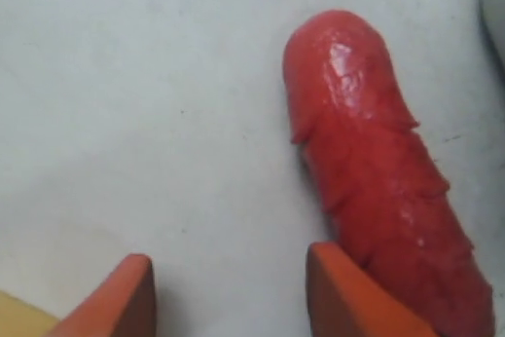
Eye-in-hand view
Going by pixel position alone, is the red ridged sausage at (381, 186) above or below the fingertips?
Above.
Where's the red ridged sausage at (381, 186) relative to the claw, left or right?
Right.
